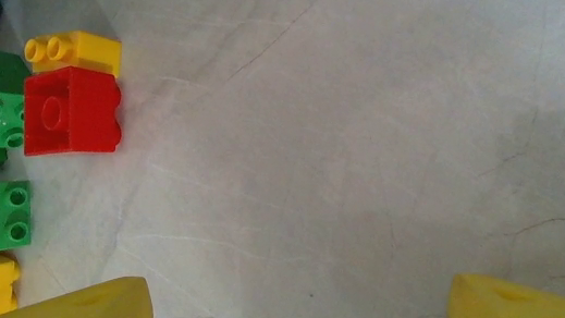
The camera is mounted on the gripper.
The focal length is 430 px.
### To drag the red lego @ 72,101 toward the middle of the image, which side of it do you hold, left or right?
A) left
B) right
B

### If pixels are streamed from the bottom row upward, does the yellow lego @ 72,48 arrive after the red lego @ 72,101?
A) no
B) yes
B

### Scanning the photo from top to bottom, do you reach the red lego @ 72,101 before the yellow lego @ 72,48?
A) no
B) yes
A

